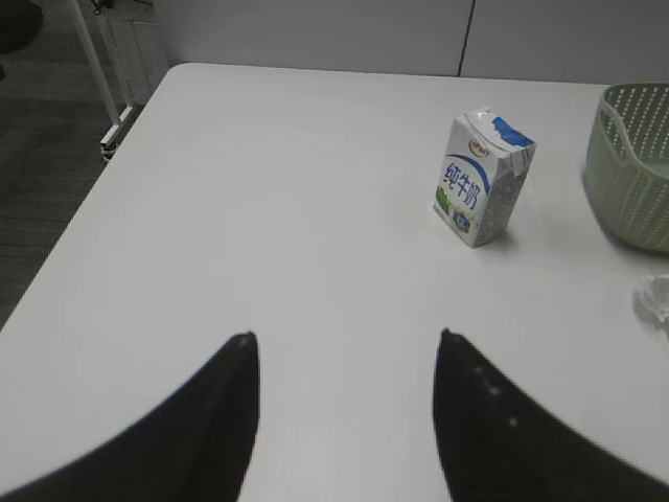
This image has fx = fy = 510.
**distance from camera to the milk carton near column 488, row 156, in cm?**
42.1 centimetres

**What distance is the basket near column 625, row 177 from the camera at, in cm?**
44.1 centimetres

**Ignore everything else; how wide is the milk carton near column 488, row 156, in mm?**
73 millimetres

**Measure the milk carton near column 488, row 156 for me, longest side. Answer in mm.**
113 millimetres

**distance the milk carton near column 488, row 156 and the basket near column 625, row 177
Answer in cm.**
12.4 centimetres

